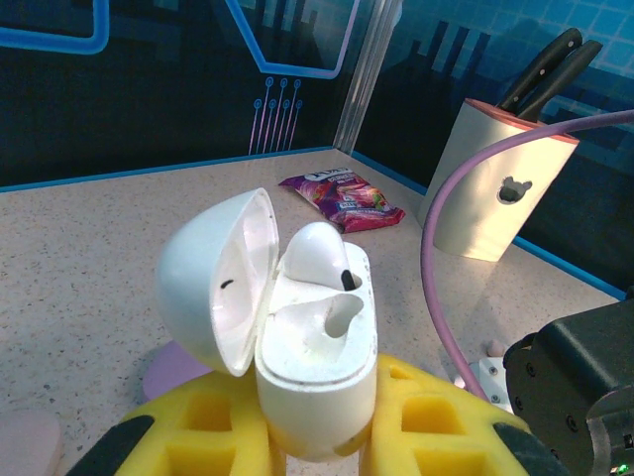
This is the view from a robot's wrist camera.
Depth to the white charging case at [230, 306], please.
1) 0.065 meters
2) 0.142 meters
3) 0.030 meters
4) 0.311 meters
1
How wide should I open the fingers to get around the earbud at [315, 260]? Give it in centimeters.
1.3 centimeters
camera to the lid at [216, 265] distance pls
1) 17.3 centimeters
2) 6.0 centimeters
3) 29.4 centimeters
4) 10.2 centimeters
2
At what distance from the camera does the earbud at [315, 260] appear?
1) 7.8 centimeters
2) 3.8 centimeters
1
